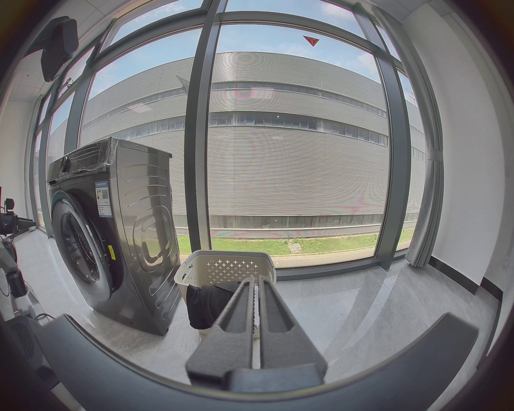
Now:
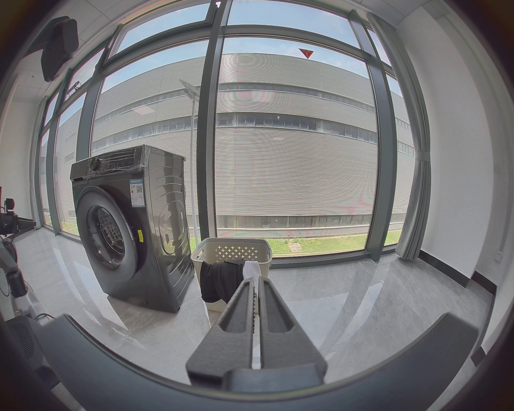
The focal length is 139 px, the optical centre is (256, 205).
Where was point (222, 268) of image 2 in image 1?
[212, 294]
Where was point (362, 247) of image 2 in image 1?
[370, 252]
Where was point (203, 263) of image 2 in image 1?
[189, 287]
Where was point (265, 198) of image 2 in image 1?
[267, 201]
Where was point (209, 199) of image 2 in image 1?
[200, 200]
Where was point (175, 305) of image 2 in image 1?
[162, 327]
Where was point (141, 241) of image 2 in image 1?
[113, 258]
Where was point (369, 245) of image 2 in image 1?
[379, 251]
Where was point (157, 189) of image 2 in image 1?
[131, 192]
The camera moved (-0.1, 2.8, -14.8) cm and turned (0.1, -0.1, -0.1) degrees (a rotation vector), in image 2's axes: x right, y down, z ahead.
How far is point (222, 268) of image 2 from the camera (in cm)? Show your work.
Same point in image 1: (212, 294)
Lens distortion: too large to triangulate
Depth by eye ≈ 53.9 cm
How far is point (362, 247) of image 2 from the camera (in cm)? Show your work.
Same point in image 1: (370, 252)
Lens distortion: too large to triangulate
Depth by eye ≈ 114.6 cm
